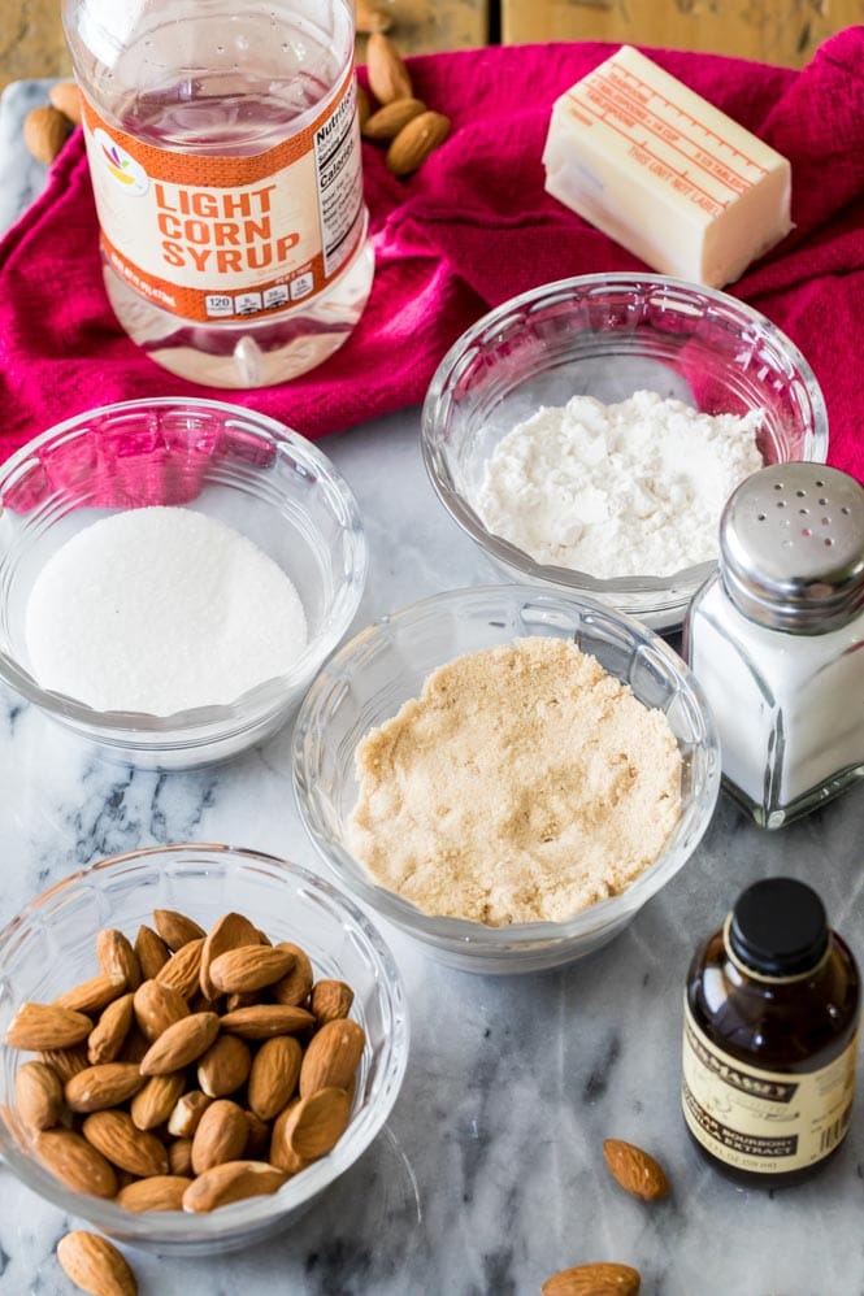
Q: Estimate the glass bowl at column 403, row 678's real width, not how big it looks in the image.
1) 6.4 cm
2) 10.4 cm
3) 3.9 cm
4) 2.4 cm
A: 2)
Q: How wide is the bowl of white flour at column 613, row 434, for grasping purposes?
1) 10.4 cm
2) 15.2 cm
3) 22.0 cm
A: 1)
Q: Length of the whole almond at column 231, row 1184 (longest side)? Measure in cm.
A: 2.2 cm
Q: Looking at this photo, what's the depth of the glass bowl at column 403, row 678?
1) 74.5 cm
2) 156.6 cm
3) 329.3 cm
A: 1)
Q: Please tell me the depth of the stick of butter as seen from the camera.
1) 151.2 cm
2) 80.0 cm
3) 285.6 cm
4) 539.6 cm
A: 2)
Q: Which is at less depth: the brown glass bottle at column 771, row 1039 or the bowl of white flour at column 613, row 434?
1) the brown glass bottle
2) the bowl of white flour
A: 1)
Q: I'm wondering whether the bowl of almond flour at column 504, row 772 is less wide than 6.3 cm.
1) No
2) Yes
A: 1)
Q: What is the depth value of the bowl of almond flour at column 504, row 772?
1) 71.5 cm
2) 44.4 cm
A: 1)
